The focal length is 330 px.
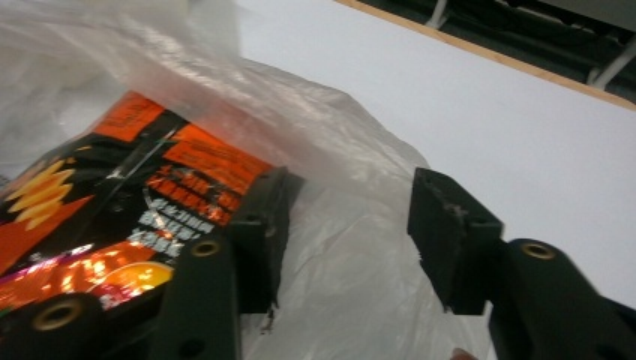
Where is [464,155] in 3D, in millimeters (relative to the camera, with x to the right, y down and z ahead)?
(123, -20, 273)

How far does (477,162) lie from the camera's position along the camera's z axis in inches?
10.58

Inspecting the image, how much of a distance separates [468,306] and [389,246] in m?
0.137

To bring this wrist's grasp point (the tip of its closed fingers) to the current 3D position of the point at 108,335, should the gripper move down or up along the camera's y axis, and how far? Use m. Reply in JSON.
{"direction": "down", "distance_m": 0.020}

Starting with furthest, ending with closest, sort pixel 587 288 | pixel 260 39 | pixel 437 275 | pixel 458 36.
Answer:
pixel 458 36 → pixel 260 39 → pixel 437 275 → pixel 587 288

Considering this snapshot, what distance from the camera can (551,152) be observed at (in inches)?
11.11

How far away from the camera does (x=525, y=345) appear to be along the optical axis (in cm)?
5.6

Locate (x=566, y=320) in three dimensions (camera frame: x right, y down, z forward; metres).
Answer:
(0.038, 0.022, 0.049)

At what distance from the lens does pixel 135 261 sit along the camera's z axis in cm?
12.8

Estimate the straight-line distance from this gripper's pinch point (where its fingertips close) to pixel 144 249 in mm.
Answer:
84

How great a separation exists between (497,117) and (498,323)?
28.4 centimetres

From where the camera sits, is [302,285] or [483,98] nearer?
[302,285]

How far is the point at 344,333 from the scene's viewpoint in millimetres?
183

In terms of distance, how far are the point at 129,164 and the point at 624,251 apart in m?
0.324

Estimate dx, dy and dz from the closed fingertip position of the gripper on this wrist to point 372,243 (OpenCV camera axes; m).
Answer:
(0.027, 0.035, 0.099)

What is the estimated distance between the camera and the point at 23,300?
117 millimetres

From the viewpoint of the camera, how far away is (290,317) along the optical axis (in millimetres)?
185

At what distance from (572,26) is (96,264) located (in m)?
2.180

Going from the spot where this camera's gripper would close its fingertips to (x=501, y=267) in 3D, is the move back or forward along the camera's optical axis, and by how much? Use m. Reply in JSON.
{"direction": "back", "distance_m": 0.046}

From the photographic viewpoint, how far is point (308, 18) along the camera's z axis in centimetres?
37.6

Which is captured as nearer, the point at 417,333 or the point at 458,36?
the point at 417,333

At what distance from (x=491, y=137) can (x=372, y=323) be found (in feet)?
0.651

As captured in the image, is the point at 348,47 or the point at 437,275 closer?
the point at 437,275

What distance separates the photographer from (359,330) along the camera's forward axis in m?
0.185

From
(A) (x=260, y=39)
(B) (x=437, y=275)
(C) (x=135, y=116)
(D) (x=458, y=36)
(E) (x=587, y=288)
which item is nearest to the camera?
(E) (x=587, y=288)

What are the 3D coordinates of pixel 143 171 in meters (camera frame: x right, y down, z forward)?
(-0.083, -0.004, 0.156)

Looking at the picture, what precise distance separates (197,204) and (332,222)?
9.5cm
